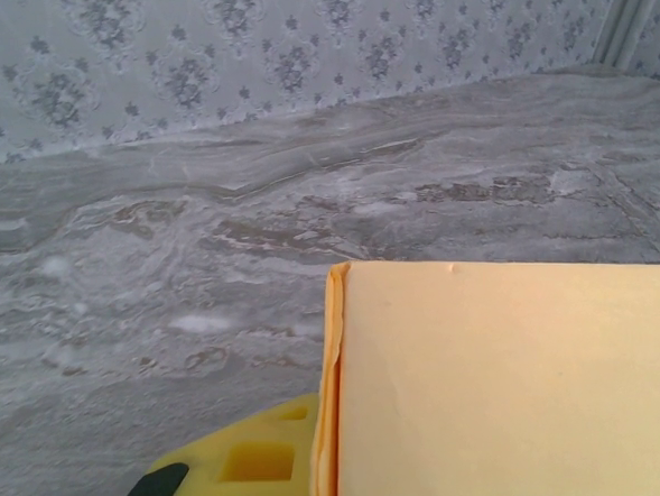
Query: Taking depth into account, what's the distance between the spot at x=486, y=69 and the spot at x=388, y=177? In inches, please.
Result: I get 14.2 in.
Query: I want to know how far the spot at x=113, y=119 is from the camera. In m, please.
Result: Around 0.433 m.
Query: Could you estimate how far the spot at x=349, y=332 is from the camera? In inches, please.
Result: It's 2.4 in away.
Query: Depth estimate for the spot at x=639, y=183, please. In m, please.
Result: About 0.371 m.
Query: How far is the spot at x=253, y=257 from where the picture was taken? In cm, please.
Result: It's 28.5 cm away.
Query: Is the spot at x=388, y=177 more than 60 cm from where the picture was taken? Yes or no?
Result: No.
